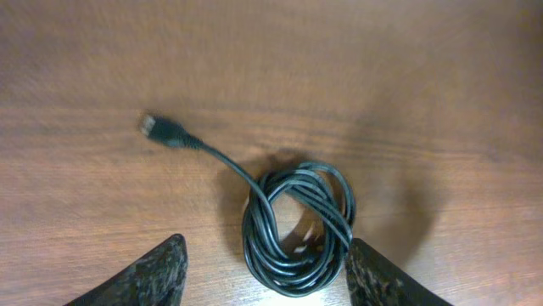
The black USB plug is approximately 2.0 centimetres in width.
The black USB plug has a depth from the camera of 22.0 centimetres.
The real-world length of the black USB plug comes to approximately 5.3 centimetres.
